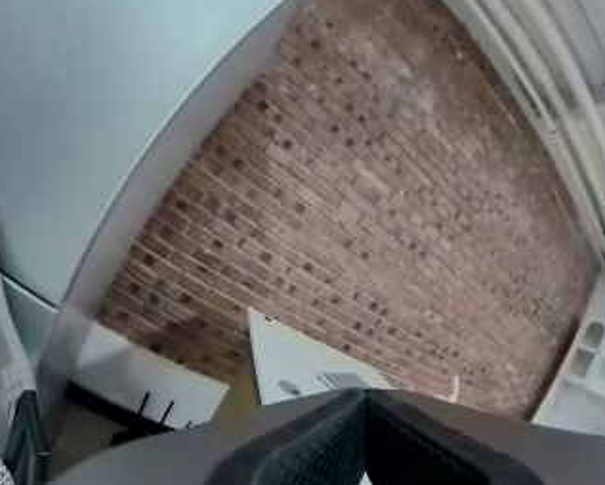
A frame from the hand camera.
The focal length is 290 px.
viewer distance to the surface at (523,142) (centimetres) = 150.1
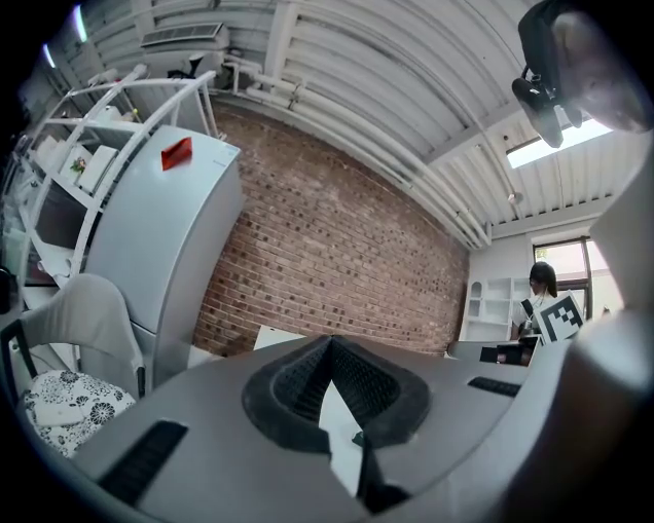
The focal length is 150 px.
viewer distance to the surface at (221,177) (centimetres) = 54.4
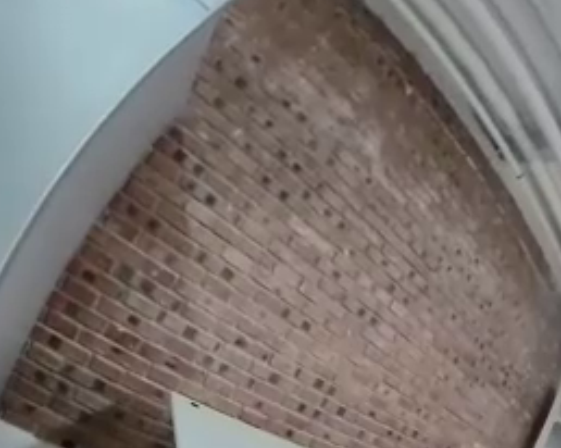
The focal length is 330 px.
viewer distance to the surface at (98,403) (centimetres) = 91.6
